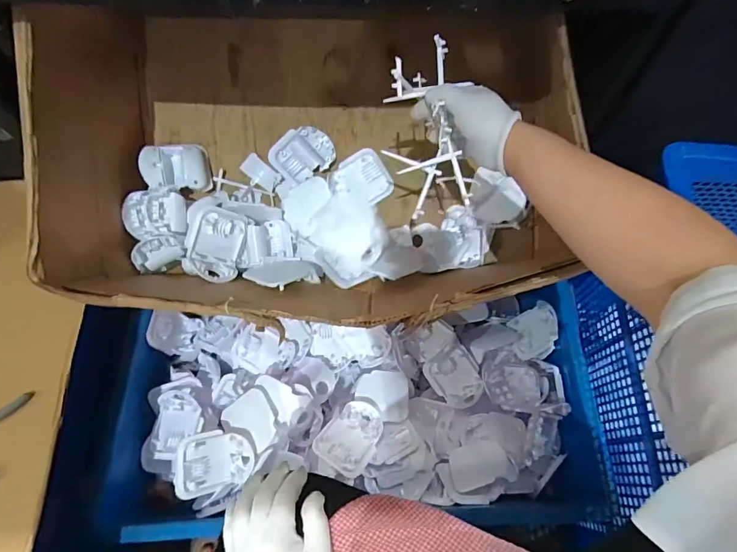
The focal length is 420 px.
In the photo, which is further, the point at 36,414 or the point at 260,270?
the point at 260,270

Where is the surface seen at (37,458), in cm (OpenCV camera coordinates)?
(-37.2, 20.7, 49.6)

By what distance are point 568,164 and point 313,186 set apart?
0.45m

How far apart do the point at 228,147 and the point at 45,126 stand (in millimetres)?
251

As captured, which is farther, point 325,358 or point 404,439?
point 325,358

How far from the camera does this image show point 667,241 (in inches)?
11.76

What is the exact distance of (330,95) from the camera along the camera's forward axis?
0.71 metres

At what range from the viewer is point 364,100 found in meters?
0.71

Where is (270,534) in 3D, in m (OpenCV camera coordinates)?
(-0.092, 0.245, 0.406)

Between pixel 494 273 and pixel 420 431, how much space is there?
1.021ft

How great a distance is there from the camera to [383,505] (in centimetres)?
44.7

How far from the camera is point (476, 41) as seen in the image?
700 millimetres

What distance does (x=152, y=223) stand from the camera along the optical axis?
653mm

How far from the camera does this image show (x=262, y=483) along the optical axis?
0.45 meters

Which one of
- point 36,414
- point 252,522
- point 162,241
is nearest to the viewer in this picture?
point 252,522

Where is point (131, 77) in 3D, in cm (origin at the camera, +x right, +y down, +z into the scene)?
(-36.1, -30.3, 66.5)

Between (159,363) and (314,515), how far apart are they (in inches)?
19.92

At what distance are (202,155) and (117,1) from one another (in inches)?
8.99

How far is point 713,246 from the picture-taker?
0.28m

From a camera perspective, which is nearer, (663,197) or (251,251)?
(663,197)

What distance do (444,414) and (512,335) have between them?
0.20m

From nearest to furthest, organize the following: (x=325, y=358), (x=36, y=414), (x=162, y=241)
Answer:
1. (x=36, y=414)
2. (x=162, y=241)
3. (x=325, y=358)

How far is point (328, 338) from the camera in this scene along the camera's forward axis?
0.82 metres
